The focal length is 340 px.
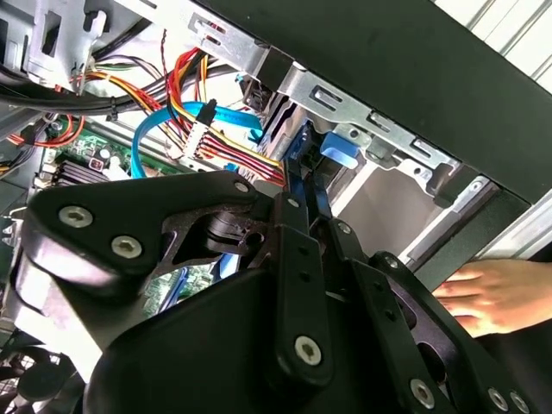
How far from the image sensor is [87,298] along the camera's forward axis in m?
0.068

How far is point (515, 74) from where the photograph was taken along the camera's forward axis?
0.119 metres

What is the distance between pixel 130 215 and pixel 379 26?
95mm

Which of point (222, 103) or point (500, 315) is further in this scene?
point (500, 315)

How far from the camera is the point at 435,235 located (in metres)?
0.165

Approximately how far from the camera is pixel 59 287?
0.067 meters

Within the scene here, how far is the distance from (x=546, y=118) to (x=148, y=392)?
15.7 cm

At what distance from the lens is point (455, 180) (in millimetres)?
148

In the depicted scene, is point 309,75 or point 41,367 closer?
point 309,75

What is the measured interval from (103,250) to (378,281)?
7.0cm

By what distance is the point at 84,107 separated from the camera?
0.733ft

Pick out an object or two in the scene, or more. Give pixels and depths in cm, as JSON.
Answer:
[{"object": "thin blue-edged disk", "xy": [302, 159], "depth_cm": 15.9}]

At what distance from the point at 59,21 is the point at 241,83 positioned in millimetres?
130

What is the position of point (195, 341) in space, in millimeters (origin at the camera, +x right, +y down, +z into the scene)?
(-15, 26, 64)

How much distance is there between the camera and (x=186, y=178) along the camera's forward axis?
0.101 m

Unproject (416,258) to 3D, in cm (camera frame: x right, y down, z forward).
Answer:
(7.1, 2.7, 17.2)

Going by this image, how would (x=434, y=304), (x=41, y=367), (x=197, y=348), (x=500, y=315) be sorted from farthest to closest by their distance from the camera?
(x=500, y=315) → (x=41, y=367) → (x=434, y=304) → (x=197, y=348)

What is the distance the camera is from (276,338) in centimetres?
6.5
